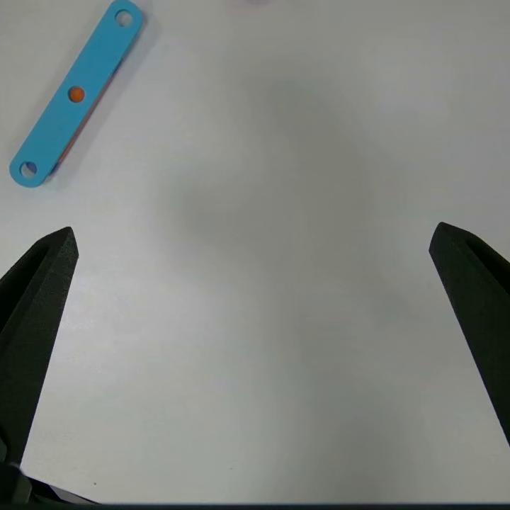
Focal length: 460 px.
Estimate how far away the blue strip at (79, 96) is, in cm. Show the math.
Physical span: about 2.1 cm
Endpoints: (61, 84), (94, 105)
Span in pixels = sqrt((94 - 61)^2 + (105 - 84)^2) = 39 px
Depth = focal length * physical span / span in pixels = 460 * 2.1 / 39 = 24.8 cm
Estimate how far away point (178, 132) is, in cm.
27.7
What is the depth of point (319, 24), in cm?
28.0
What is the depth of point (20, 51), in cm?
26.4
